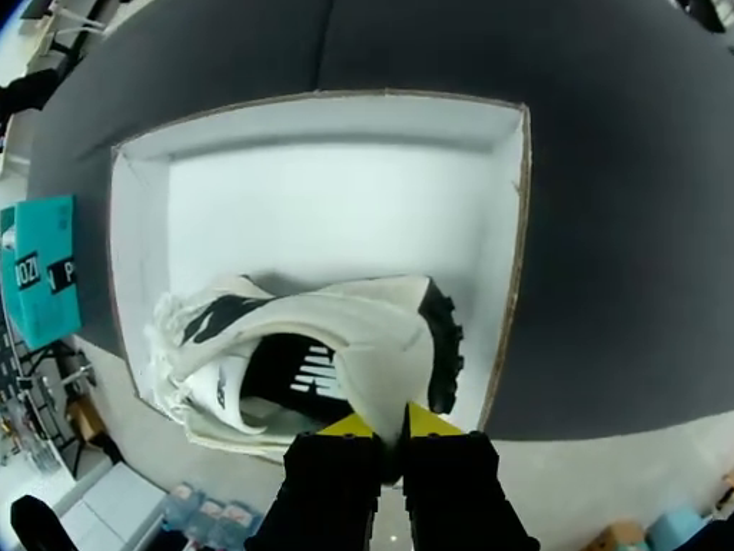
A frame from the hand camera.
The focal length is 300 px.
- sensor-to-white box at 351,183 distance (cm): 27
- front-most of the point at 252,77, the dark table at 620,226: dark table at 620,226
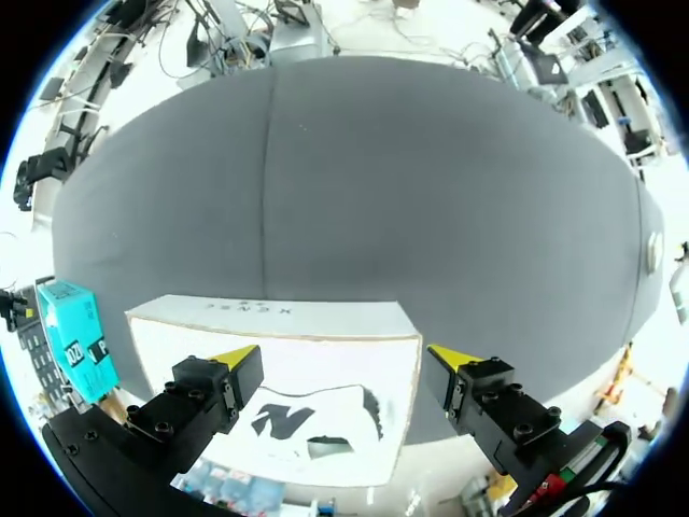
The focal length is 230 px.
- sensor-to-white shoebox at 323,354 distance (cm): 19
